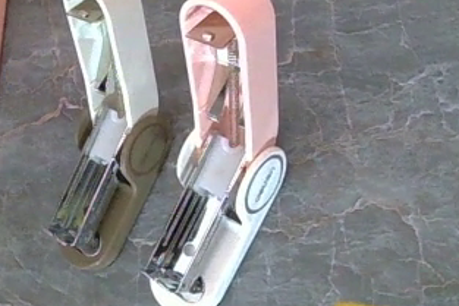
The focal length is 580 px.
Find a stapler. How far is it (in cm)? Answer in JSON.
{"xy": [232, 163], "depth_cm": 18.5}
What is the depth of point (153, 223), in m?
0.217
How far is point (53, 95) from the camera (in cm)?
26.4
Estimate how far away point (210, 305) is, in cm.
19.1
